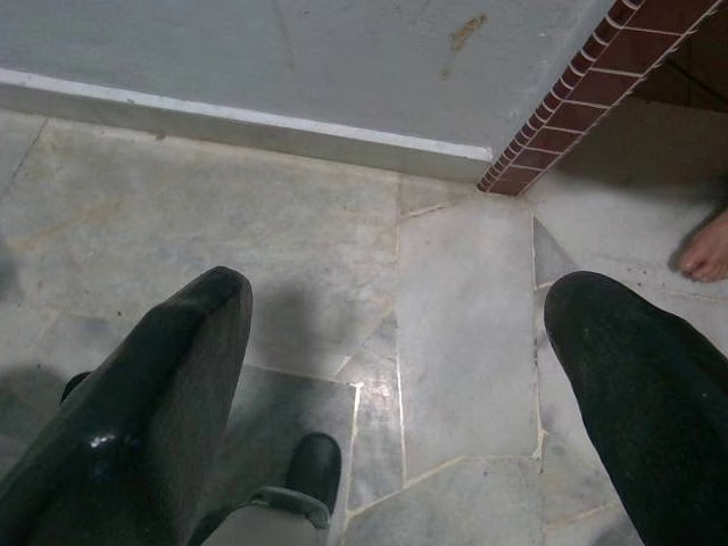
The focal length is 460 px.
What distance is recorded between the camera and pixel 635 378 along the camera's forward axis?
0.233ft

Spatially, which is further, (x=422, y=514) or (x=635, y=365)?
(x=422, y=514)

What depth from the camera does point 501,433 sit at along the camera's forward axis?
0.644 metres

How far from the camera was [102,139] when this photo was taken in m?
0.717

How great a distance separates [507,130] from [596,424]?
549mm

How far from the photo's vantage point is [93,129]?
0.720m

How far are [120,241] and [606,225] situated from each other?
74.5cm

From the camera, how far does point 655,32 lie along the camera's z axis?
372 mm

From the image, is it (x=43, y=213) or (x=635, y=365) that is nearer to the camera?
(x=635, y=365)

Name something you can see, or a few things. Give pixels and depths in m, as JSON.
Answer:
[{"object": "floor", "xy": [455, 286], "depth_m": 0.687}]

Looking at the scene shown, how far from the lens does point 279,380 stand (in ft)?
2.132

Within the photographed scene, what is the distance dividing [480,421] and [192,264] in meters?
0.473

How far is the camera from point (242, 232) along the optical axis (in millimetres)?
694

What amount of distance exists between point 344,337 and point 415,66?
36.9 cm

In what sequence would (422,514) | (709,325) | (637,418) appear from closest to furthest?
1. (637,418)
2. (422,514)
3. (709,325)

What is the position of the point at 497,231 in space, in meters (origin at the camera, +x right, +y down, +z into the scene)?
(0.204, -0.056, 0.707)

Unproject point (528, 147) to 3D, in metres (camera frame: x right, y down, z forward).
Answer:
(0.203, -0.150, 0.569)

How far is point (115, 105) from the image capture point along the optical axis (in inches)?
25.66
